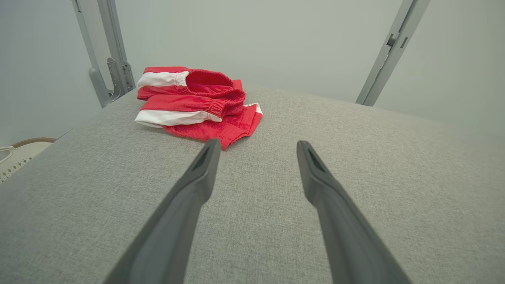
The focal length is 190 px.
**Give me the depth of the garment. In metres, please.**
0.247 m

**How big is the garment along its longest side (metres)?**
0.199 m

